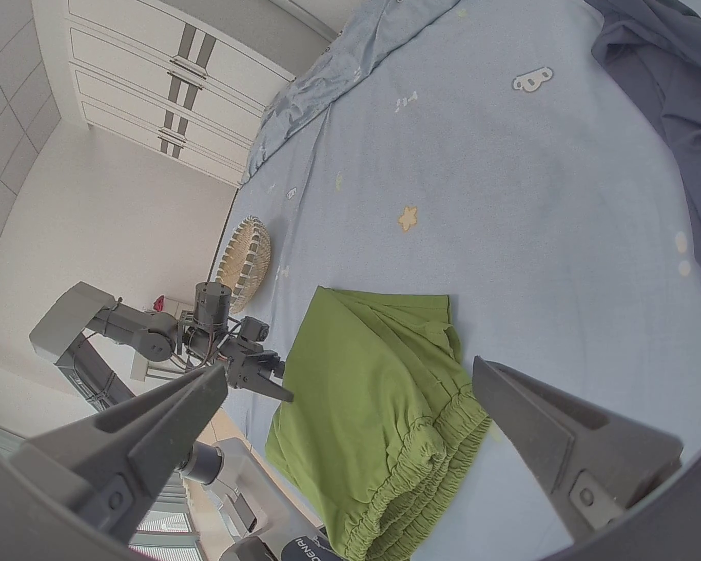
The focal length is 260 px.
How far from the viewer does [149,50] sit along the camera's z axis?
0.909 meters

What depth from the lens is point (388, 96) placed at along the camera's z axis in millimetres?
451

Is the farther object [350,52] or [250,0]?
[250,0]

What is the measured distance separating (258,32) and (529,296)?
164.4cm

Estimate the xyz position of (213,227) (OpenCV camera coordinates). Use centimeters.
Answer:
(-153.7, -56.4, 273.2)

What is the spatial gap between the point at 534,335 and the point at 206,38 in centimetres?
166.1

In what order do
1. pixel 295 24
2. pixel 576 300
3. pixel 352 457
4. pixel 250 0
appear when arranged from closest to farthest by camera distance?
pixel 576 300
pixel 352 457
pixel 250 0
pixel 295 24

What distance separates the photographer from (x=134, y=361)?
103.77 inches

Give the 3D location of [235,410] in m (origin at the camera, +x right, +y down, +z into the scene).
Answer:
(-0.276, 0.324, 0.598)

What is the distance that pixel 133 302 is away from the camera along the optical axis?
2.697 m

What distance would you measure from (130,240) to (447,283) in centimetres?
332.6

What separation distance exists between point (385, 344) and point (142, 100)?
2.250 meters

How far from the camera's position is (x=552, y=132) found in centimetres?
20.2

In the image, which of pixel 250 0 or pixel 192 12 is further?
pixel 250 0

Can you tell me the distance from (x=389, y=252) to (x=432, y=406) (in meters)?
0.197

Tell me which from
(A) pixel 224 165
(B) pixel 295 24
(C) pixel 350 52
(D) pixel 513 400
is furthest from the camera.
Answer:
(A) pixel 224 165

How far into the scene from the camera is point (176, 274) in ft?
9.235

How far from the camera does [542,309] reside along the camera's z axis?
0.632 feet

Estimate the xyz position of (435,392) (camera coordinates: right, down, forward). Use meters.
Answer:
(0.074, 0.099, 0.222)

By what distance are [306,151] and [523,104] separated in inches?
24.08

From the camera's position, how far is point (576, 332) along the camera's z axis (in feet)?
0.551

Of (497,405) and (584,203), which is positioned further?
(584,203)

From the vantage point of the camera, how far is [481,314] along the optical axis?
0.235 m
